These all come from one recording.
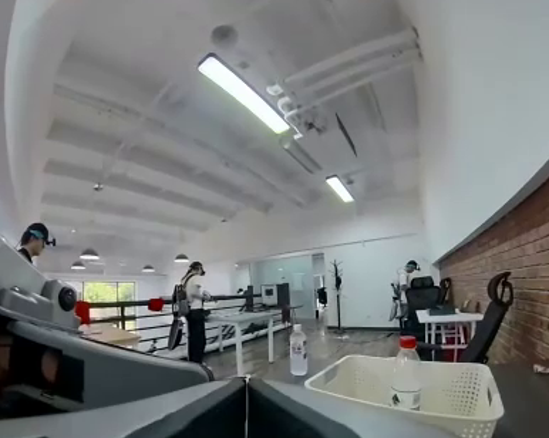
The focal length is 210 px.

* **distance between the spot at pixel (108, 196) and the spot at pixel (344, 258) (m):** 6.00
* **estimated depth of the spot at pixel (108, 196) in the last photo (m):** 4.44
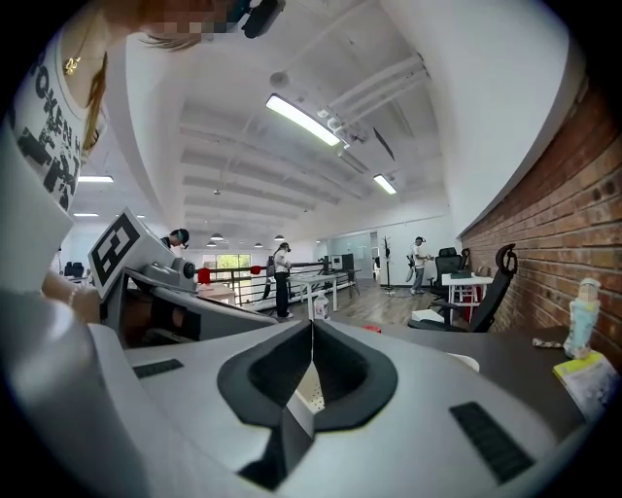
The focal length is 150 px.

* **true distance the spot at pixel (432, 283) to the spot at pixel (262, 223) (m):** 6.17
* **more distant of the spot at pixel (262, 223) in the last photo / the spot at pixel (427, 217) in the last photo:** spot at pixel (262, 223) in the last photo
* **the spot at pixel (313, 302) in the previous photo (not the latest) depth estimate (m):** 5.29
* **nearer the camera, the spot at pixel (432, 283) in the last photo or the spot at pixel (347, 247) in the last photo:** spot at pixel (432, 283) in the last photo
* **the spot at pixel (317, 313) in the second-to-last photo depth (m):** 5.18
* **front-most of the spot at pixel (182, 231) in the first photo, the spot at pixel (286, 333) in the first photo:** spot at pixel (286, 333) in the first photo
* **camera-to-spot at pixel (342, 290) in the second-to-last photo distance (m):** 5.01
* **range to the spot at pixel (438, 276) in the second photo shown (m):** 2.28
